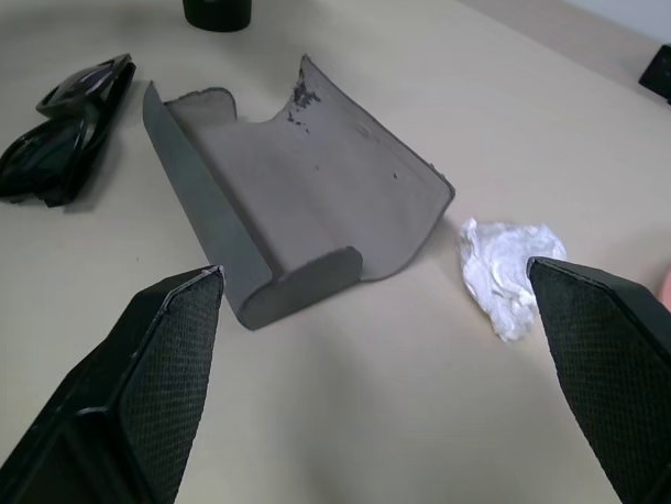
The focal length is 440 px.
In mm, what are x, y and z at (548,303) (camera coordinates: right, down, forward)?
(45, 11, 92)

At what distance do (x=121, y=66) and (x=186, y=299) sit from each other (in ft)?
0.93

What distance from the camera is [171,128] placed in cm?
22.8

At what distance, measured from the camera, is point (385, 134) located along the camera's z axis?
10.51 inches

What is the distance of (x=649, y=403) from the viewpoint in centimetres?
6.2

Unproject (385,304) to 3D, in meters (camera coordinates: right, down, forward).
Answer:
(0.024, 0.025, 0.208)

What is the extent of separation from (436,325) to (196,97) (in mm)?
214

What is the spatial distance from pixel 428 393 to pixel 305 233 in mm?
104

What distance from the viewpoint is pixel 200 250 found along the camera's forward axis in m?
0.22

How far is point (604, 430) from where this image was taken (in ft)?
0.24

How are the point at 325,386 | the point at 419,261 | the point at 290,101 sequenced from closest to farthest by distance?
the point at 325,386 < the point at 419,261 < the point at 290,101

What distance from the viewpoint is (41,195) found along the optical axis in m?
0.22

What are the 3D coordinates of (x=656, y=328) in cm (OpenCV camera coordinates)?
(4.7, 1.1, 6.4)

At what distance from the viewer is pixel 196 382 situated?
0.08m

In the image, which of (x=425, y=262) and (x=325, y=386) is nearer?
(x=325, y=386)

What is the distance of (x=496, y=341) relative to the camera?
0.20 metres

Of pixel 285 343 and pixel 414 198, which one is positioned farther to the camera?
pixel 414 198

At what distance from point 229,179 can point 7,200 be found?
4.51 inches

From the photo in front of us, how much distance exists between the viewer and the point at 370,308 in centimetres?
20.5

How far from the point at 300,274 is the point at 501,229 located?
0.11m

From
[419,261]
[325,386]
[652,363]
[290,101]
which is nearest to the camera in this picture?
[652,363]

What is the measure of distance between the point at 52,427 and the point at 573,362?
3.37 inches

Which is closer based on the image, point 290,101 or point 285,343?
point 285,343
